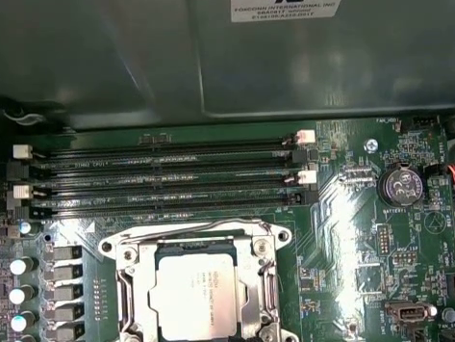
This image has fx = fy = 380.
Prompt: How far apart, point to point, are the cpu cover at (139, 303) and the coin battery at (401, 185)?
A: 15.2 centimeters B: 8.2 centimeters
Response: A

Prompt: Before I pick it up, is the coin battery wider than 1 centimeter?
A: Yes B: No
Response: A

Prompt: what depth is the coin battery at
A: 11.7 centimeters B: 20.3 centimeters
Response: B

